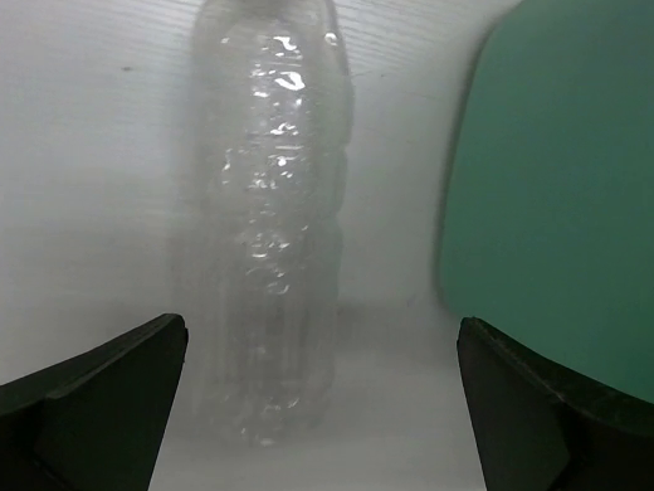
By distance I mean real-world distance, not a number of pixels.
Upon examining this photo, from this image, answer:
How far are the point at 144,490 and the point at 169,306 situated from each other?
0.119 m

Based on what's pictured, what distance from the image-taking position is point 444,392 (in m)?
0.281

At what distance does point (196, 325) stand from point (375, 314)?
0.091 m

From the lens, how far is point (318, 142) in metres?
0.222

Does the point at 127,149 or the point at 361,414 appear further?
the point at 361,414

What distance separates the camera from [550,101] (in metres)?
0.169

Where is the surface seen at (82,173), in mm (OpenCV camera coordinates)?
(-102, -30, 209)

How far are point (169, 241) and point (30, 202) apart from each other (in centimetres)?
5.7

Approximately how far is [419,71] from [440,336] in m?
0.138

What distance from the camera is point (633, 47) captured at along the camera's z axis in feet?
0.446

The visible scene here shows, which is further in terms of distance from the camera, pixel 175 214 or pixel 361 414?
pixel 361 414

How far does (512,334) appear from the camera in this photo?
0.614ft

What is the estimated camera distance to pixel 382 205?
245mm

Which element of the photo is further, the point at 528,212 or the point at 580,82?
the point at 528,212

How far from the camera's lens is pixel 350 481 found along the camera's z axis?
0.281m

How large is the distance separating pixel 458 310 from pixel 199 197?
0.130 metres

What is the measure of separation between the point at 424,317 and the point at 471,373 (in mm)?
131

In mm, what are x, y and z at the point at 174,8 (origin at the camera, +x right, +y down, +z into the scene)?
(-61, -95, 203)

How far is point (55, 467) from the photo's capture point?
0.083m

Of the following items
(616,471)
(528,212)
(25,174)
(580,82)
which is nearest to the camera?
(616,471)

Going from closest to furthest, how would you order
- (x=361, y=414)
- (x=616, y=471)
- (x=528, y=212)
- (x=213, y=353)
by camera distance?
(x=616, y=471) < (x=528, y=212) < (x=213, y=353) < (x=361, y=414)

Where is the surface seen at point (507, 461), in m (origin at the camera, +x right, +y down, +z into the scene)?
(0.040, 0.047, 0.105)

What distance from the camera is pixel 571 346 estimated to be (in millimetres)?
153
